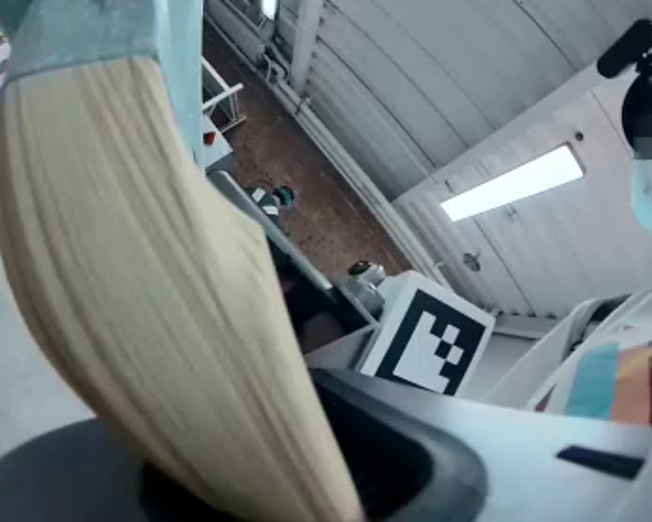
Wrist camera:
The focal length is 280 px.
In this image, is the spot at column 465, row 154 over 3 m away from the camera? Yes or no?
=> No
Q: distance between the spot at column 418, row 4 and the spot at column 391, row 226, in metres?
=> 2.19
Determine the distance from the spot at column 416, row 168 to the spot at column 414, row 145. Report lengths in metres.
=> 0.25
What depth does the camera see the spot at column 416, row 168 at, in metres?
=> 2.72
How much distance separates the camera from the spot at column 414, row 145, in metres?
=> 2.54
How far from the camera would you say the spot at column 263, row 145 is, in metres?
=> 3.23
How far into the scene is the spot at column 391, row 226, counting from the camera, in metres?
=> 3.18
I'm trying to figure out if the spot at column 418, row 4 or the spot at column 359, row 237 is closer to the camera. Which?
=> spot at column 418, row 4
